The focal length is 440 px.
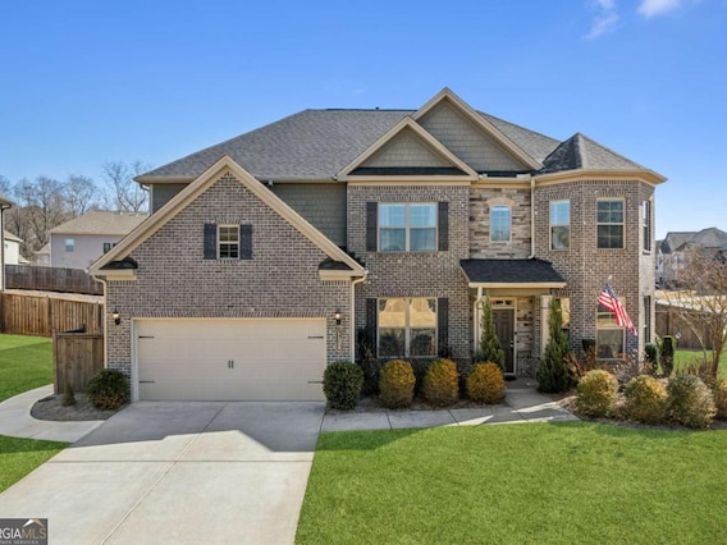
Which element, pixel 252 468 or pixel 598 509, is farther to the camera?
pixel 252 468

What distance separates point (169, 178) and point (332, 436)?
960 centimetres

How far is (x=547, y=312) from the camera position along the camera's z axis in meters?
12.9

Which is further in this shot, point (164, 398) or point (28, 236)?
point (28, 236)

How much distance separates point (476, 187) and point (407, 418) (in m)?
7.44

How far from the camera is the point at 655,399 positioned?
927 cm

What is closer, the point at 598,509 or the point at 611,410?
the point at 598,509

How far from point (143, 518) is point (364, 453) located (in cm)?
357

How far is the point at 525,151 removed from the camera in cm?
1391

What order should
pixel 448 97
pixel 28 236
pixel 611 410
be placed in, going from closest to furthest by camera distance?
pixel 611 410
pixel 448 97
pixel 28 236

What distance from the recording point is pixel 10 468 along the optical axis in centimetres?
769

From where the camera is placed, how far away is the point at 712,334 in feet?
37.7

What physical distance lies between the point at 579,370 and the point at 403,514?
25.3 feet

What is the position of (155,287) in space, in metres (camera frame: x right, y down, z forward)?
(-5.26, 0.37, 11.27)

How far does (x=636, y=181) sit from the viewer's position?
12.6 m

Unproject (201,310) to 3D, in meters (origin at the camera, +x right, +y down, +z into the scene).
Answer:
(-4.11, 0.96, 11.27)

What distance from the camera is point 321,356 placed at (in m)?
11.4

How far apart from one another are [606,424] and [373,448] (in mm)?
5246

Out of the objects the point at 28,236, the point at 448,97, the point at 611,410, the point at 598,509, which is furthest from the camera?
the point at 28,236

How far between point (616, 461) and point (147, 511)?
765 centimetres

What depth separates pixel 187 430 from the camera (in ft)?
31.3

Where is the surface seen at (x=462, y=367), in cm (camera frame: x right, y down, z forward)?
(296, 283, 1293)

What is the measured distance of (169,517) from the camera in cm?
624
